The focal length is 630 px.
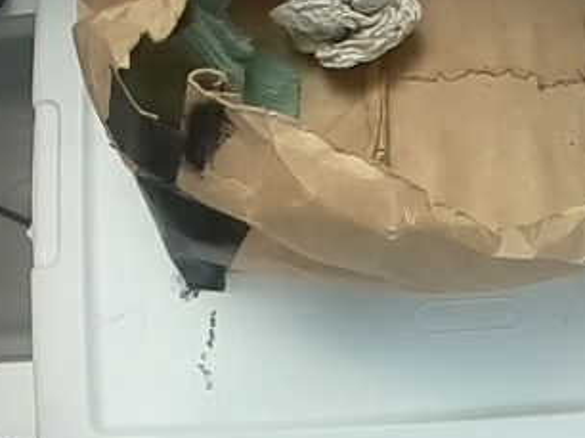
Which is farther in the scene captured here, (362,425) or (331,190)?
(362,425)

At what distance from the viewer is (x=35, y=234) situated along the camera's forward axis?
1.032 feet

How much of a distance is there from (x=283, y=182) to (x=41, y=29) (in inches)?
8.82

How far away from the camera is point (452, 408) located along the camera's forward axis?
0.877 ft

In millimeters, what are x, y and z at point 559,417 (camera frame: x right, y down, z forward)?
(116, 86, 258)

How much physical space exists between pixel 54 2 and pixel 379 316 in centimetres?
22.6

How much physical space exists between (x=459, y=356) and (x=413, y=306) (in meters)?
0.030

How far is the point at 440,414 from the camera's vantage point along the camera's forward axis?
26.8cm

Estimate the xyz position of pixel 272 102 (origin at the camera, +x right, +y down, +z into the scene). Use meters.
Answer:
(-0.009, -0.052, 0.293)

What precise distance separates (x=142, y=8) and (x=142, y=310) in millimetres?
143

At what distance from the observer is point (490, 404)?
0.265 metres

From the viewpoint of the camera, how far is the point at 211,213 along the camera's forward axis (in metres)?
0.206

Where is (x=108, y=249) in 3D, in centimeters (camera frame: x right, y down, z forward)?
(-8.6, 1.4, 30.8)

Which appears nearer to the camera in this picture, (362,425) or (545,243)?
(545,243)

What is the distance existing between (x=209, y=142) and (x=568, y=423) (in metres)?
0.196

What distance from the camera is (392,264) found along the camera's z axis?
176mm

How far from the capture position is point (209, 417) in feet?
0.932

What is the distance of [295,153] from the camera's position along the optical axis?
0.557 feet

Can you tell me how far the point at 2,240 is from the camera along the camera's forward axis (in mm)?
324

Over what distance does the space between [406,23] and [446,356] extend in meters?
0.149

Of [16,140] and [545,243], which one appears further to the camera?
[16,140]
